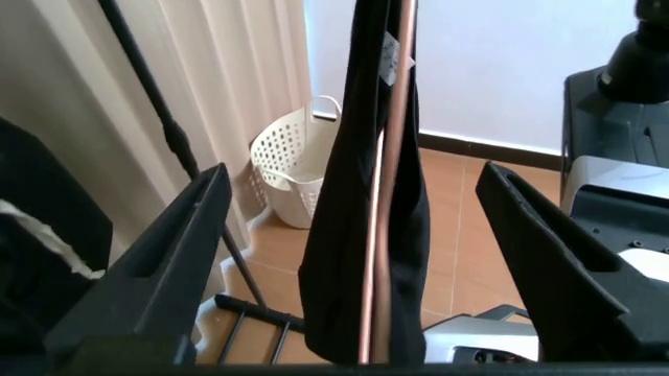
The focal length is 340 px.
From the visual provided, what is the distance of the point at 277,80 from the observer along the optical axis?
1234 mm

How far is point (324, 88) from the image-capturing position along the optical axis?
5.403 ft

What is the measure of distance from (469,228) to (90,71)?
1328 millimetres

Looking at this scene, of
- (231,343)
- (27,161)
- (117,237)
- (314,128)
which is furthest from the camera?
(314,128)

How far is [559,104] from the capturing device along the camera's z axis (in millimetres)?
1317

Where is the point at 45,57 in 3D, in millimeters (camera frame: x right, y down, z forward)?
(-449, -206, 531)

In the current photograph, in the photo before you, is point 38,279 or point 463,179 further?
point 463,179

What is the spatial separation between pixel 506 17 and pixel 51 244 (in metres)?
1.358

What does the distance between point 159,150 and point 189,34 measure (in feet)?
0.926

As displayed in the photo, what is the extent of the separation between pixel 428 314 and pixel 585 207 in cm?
87.8

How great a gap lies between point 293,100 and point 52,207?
3.495 ft

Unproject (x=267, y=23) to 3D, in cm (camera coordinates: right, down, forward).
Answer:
(-20.2, -52.3, 107.1)

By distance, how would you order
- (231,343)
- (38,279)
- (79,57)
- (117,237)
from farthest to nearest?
(231,343)
(117,237)
(79,57)
(38,279)

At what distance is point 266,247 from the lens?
56.77 inches

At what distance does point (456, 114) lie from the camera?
1.503m

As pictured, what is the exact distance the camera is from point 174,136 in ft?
1.832

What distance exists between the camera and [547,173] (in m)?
1.537

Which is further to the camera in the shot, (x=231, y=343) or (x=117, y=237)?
(x=231, y=343)

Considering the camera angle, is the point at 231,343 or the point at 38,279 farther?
the point at 231,343

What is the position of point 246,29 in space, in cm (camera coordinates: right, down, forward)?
(-24.7, -46.3, 98.5)

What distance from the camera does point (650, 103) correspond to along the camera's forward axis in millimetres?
449

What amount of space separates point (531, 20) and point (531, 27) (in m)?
0.025

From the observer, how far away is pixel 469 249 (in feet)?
4.355
